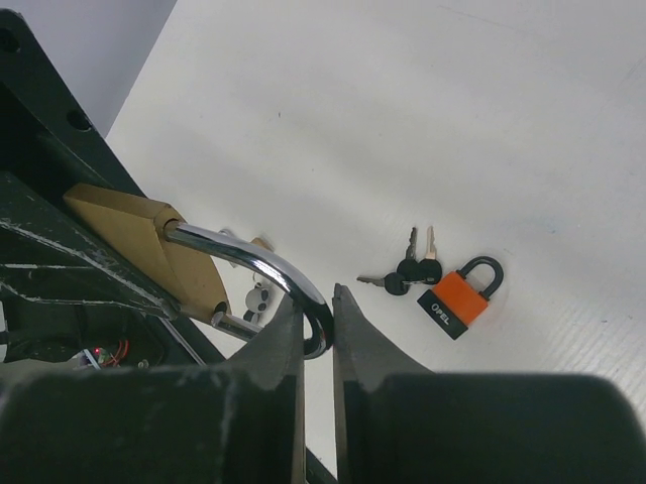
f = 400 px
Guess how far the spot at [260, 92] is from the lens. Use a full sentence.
In this image, the depth of the spot at [260, 92] is roughly 487 millimetres.
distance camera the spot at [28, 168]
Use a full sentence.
The depth of the spot at [28, 168] is 160 millimetres.
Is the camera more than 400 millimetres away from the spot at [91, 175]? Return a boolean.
false
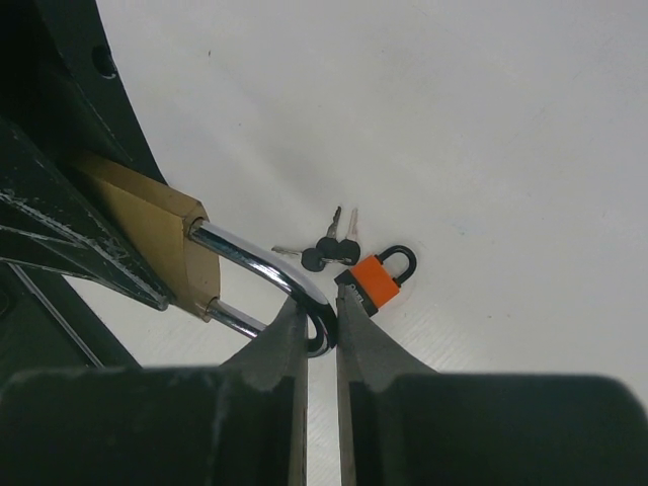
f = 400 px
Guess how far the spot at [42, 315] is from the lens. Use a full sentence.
In this image, the depth of the spot at [42, 315] is roughly 395 millimetres.
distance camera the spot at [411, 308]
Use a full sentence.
The depth of the spot at [411, 308] is 356 millimetres.
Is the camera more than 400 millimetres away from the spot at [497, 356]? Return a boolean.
false
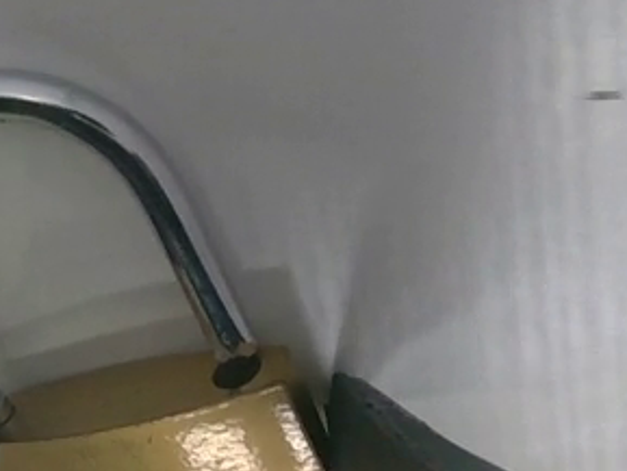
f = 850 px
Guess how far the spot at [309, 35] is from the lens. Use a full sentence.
In this image, the depth of the spot at [309, 35] is roughly 115 millimetres.
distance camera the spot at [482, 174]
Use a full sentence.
The depth of the spot at [482, 174] is 126 millimetres.
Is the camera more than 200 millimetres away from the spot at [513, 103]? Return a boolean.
false
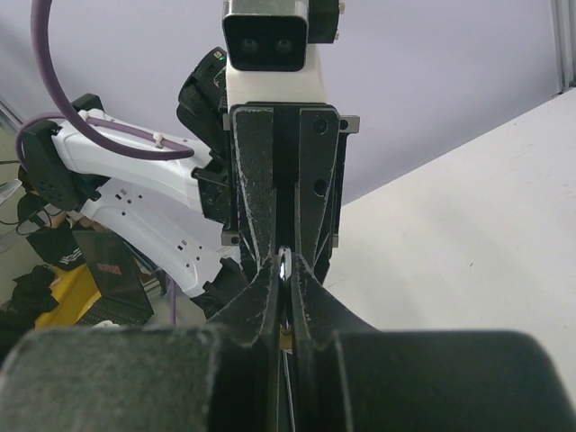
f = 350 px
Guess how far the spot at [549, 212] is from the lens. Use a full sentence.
In this image, the depth of the spot at [549, 212] is roughly 492 millimetres.
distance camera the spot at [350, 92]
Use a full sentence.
The depth of the spot at [350, 92] is 716 millimetres.
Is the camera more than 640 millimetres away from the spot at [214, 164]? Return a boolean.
false
